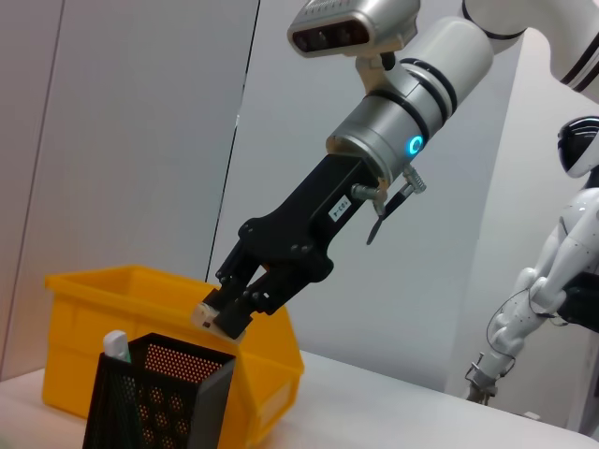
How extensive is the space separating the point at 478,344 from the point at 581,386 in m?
0.565

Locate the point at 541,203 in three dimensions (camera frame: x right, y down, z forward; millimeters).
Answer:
(1051, -99, 2442)

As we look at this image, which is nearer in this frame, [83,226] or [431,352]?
[83,226]

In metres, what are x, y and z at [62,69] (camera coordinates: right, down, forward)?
(-0.222, -0.151, 0.552)

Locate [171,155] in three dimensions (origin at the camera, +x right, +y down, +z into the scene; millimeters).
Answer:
(-163, -95, 764)

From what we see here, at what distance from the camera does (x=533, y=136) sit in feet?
8.022

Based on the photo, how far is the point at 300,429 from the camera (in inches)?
23.03

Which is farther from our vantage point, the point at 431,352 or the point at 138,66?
the point at 431,352

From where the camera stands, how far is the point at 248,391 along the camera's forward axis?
0.453m

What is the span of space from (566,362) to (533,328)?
752 millimetres

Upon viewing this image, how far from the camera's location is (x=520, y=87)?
2.454 m

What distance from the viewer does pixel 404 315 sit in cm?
86.1

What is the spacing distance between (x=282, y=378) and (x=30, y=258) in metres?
0.274

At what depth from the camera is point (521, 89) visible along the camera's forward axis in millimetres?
2453

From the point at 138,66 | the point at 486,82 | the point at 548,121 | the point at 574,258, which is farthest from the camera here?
the point at 548,121

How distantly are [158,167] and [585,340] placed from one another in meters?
2.235

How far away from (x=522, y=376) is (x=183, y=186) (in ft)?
7.013

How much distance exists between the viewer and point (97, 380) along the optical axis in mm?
373

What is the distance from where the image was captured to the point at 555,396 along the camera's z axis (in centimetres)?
243.2

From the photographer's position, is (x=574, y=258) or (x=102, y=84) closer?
(x=102, y=84)

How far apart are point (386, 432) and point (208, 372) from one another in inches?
10.90

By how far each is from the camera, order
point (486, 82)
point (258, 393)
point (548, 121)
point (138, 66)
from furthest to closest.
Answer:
point (548, 121)
point (486, 82)
point (138, 66)
point (258, 393)

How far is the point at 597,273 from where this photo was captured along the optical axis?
1.866 meters
